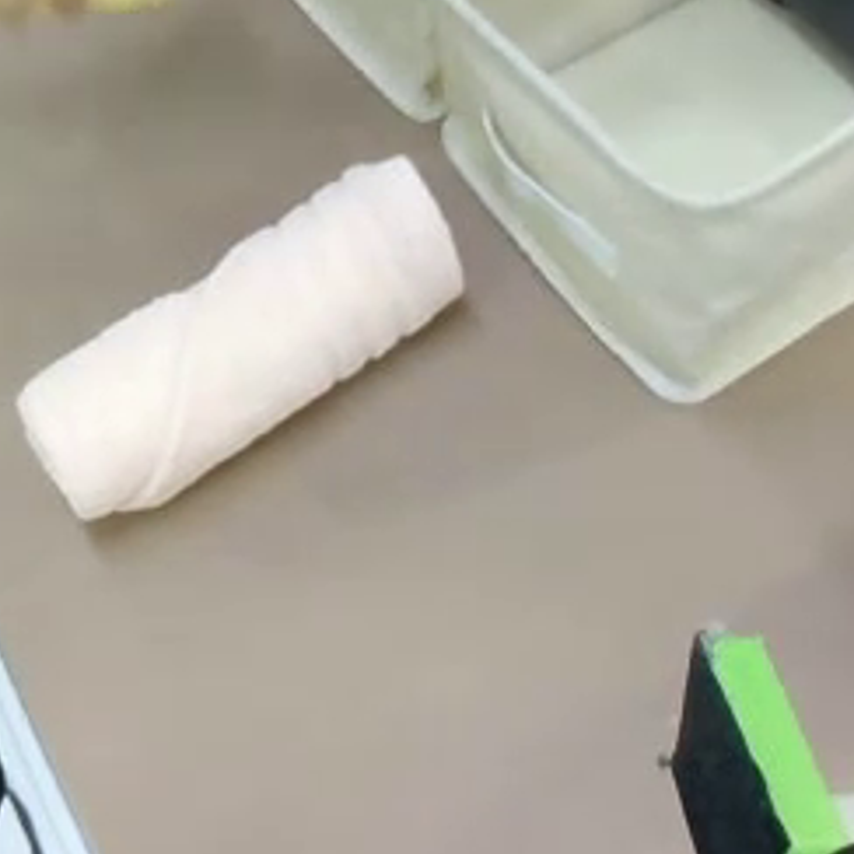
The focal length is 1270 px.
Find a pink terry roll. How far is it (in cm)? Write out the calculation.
Pixel: (351, 274)
Opposite edges: (51, 471), (439, 213)
Apparent size = √((439 - 51)² + (471 - 213)²) = 466 px
Actual size ≈ 21.2 cm
Distance from the camera = focal length × actual size / apparent size = 1270 × 21.2 / 466 = 57.8 cm
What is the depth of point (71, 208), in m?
0.723
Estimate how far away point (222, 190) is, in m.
0.708
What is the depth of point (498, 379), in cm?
60.9
